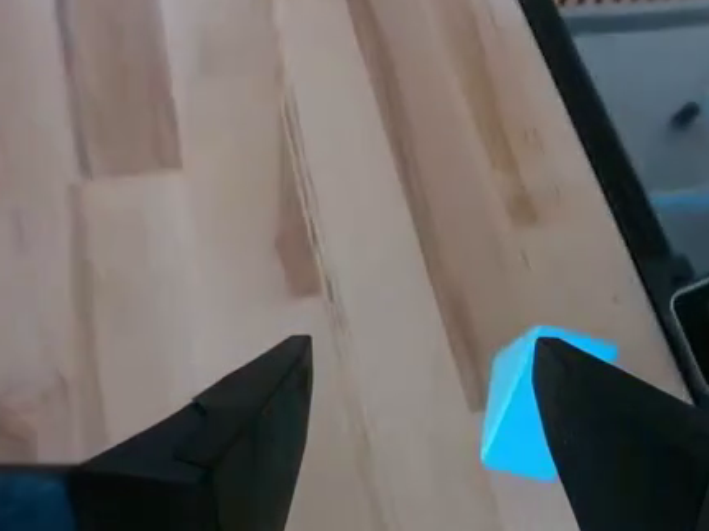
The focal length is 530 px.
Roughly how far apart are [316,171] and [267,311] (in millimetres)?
65

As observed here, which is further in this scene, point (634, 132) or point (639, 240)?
point (634, 132)

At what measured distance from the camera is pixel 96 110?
0.226 meters

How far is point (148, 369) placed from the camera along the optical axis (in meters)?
0.189

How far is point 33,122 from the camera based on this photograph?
0.725ft

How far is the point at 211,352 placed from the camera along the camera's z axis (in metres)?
0.194

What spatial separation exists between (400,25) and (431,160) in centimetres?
7.9

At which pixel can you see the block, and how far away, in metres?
[515, 413], 0.180 metres

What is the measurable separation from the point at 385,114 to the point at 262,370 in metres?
0.181

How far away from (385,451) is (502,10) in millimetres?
230

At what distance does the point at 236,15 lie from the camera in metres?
0.255

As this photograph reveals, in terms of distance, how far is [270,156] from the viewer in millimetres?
227

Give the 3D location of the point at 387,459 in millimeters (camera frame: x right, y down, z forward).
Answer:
(12, 68, 186)

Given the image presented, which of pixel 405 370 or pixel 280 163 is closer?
pixel 405 370

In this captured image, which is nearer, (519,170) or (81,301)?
(81,301)

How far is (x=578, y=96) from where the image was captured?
26.1cm

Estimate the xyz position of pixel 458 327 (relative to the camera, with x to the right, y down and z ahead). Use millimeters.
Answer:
(41, 25, 207)

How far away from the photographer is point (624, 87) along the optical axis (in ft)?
4.568
